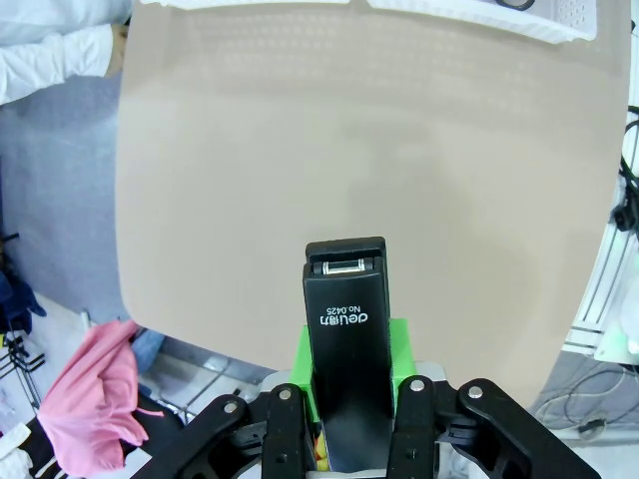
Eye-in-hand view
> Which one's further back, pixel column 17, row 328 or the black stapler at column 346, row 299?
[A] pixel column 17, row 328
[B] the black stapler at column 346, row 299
[A] pixel column 17, row 328
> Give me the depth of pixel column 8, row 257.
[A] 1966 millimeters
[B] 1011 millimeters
[A] 1966 millimeters
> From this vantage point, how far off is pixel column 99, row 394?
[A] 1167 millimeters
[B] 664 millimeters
[A] 1167 millimeters
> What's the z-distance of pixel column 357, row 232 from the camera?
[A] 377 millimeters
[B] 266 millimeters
[A] 377 millimeters
